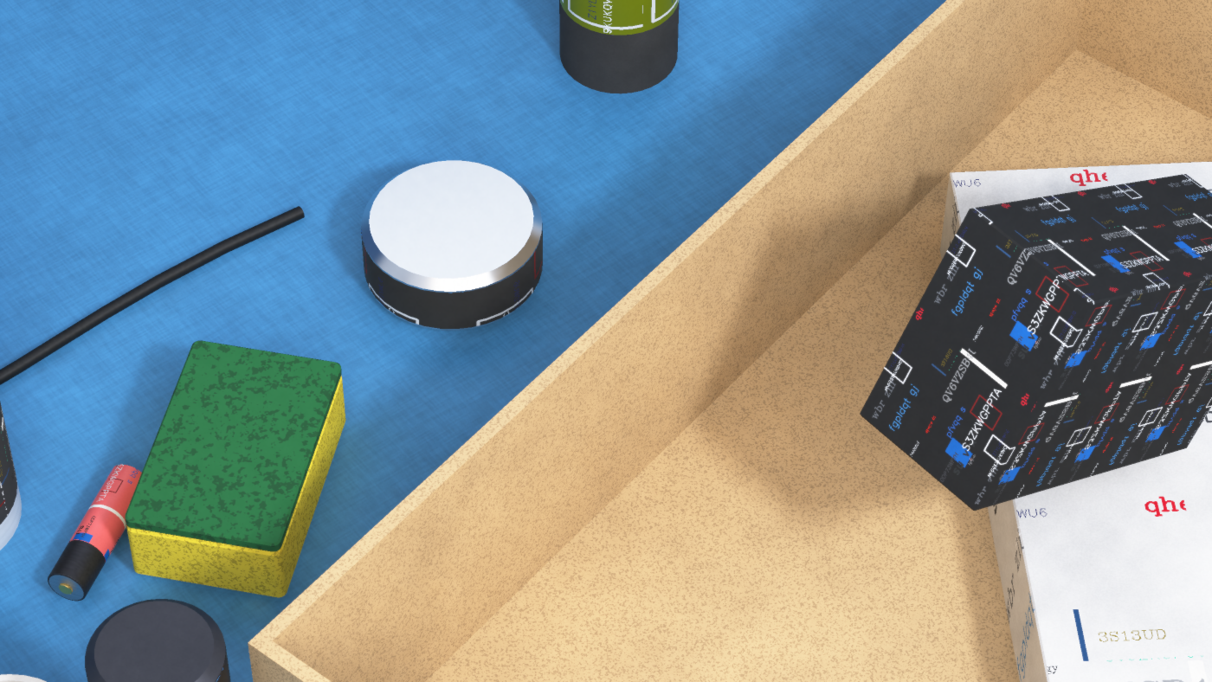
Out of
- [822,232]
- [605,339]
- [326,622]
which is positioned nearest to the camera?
[326,622]

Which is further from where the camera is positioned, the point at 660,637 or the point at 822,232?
the point at 822,232

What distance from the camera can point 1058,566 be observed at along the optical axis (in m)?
1.308

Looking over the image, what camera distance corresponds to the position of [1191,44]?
154.1 centimetres

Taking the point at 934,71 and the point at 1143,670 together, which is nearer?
the point at 1143,670

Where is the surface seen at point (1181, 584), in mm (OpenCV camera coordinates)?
(238, 101, 1302)

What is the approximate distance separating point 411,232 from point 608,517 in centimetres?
17.3

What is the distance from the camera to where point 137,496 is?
135.3 centimetres

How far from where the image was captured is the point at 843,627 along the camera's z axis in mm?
1354

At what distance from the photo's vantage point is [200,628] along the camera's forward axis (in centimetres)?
119.0

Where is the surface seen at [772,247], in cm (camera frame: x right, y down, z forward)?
(7.5, -4.2, 140.7)

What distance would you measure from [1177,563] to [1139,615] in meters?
0.033

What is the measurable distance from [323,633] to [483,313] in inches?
10.43

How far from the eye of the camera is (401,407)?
1.439 meters

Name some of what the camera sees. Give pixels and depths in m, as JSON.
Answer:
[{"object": "sponge", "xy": [236, 468], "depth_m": 1.364}, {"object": "can", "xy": [452, 245], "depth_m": 1.459}]

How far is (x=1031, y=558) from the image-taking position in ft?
4.300

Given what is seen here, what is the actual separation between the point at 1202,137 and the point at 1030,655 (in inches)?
14.18

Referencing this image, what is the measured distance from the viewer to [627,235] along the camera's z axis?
1.512m
